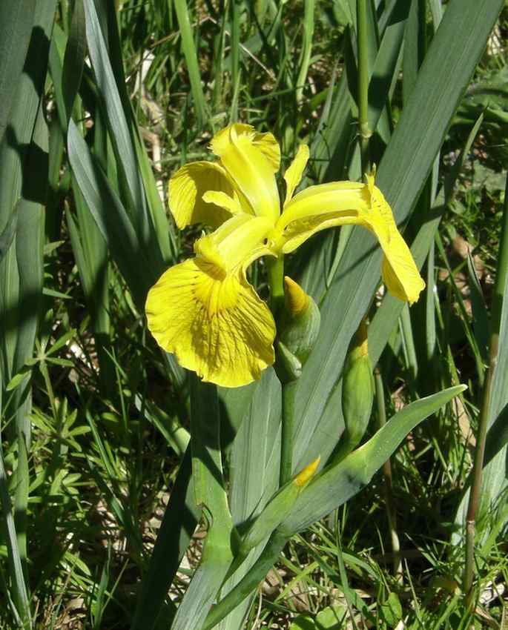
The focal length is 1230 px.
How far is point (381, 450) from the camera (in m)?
0.466
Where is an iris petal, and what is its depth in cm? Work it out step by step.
Location: (351, 213)
Endpoints: (295, 196), (424, 282)
Apparent span = √((424 - 295)² + (282 - 196)²) = 155 px
Actual span ≈ 5.6 cm
Distance = focal length · actual span / apparent span = 1230 · 5.6 / 155 = 44.4 cm
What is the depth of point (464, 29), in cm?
48.5
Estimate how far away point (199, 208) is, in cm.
49.2
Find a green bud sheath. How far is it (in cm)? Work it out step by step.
Location: (356, 394)
Endpoints: (342, 458), (363, 323)
Apparent span = √((363 - 342)² + (458 - 323)²) = 137 px
Actual span ≈ 5.1 cm
Distance = focal length · actual span / apparent span = 1230 · 5.1 / 137 = 45.8 cm
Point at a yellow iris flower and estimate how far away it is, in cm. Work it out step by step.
Location: (246, 234)
Endpoints: (164, 347), (368, 176)
Apparent span = √((368 - 164)² + (347 - 176)²) = 266 px
Actual span ≈ 9.4 cm
Distance = focal length · actual span / apparent span = 1230 · 9.4 / 266 = 43.5 cm
